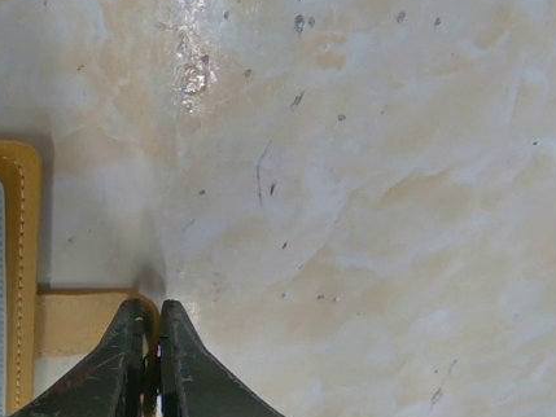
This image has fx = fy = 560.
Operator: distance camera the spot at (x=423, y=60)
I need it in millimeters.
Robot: Around 146 mm
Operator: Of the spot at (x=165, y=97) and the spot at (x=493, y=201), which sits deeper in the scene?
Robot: The spot at (x=493, y=201)
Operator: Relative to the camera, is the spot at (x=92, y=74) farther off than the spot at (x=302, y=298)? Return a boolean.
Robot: False
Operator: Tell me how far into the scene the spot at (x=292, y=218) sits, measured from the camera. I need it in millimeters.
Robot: Around 154 mm
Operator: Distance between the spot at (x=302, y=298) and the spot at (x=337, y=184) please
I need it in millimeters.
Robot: Around 38 mm
